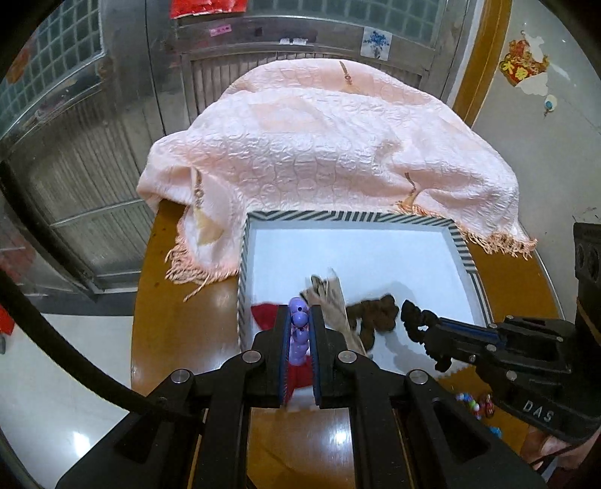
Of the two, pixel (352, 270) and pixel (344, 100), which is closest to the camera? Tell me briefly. Of pixel (352, 270) and pixel (344, 100), the one in front from the camera's view is pixel (352, 270).
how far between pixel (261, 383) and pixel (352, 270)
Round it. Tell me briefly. The vector from pixel (261, 383) to pixel (352, 270) has a length of 24 centimeters.
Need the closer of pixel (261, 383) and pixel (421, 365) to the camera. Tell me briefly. For pixel (261, 383) versus pixel (421, 365), closer to the camera is pixel (261, 383).
